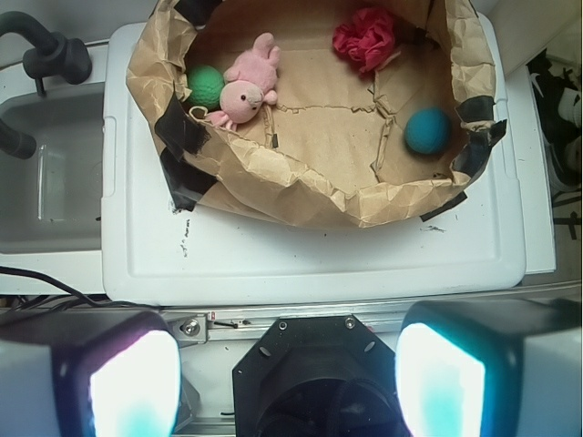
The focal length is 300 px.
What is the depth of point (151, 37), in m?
0.20
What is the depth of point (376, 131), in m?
0.29
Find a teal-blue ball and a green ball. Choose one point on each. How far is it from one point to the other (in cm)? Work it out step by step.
Teal-blue ball: pixel (428, 129), depth ≈ 26.0 cm
Green ball: pixel (205, 79), depth ≈ 26.1 cm
Difference in the image plane ≈ 20.2 cm
Depth difference = 26.1 - 26.0 = 0.1 cm
Total distance = sqrt(difference in the image plane^2 + depth difference^2) = sqrt(20.2^2 + 0.1^2) = 20.2 cm
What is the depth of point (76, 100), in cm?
31.0
